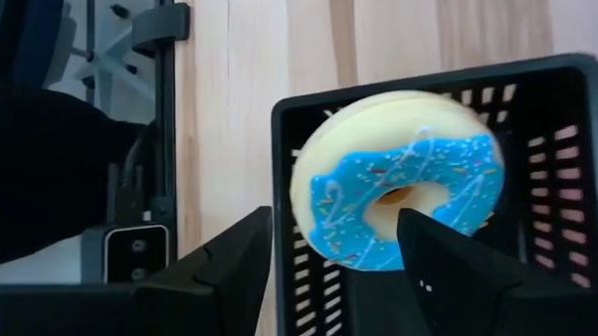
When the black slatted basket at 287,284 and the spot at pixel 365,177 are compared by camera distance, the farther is the black slatted basket at 287,284.
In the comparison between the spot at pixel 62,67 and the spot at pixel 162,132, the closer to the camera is the spot at pixel 162,132.
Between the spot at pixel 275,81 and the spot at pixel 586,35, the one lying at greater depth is the spot at pixel 275,81.
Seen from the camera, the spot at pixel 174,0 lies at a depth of 0.247 m.
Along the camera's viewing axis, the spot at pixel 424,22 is 0.164 m out.
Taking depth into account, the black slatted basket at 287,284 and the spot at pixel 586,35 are 0.165 m apart.
